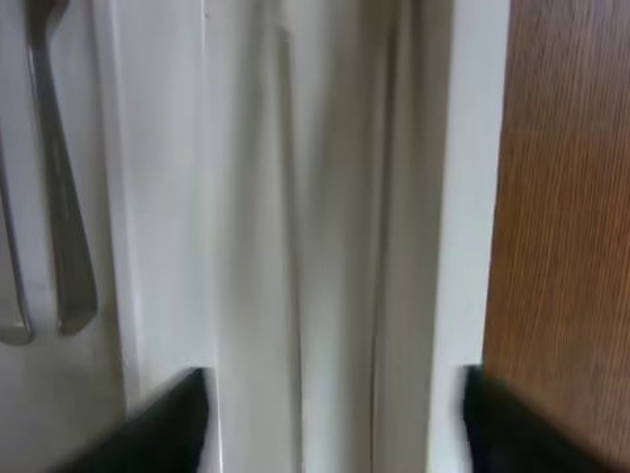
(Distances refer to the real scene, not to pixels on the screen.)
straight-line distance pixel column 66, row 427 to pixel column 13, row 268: 0.076 meters
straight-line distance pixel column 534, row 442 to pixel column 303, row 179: 0.127 meters
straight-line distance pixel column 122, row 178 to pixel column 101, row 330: 0.067 meters
